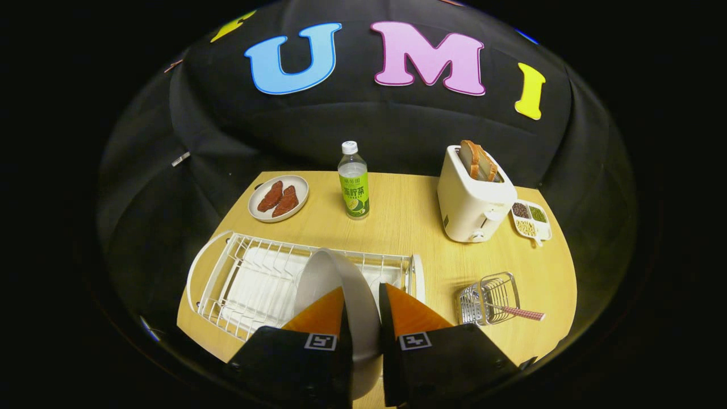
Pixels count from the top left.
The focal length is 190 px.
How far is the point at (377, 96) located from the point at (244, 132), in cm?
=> 49.6cm
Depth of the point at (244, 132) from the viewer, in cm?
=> 51.8cm
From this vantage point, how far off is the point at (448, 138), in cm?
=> 53.8cm
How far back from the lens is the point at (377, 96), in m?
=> 0.444m
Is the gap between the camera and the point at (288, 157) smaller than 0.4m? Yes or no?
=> no
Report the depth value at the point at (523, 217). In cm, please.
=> 41.5cm
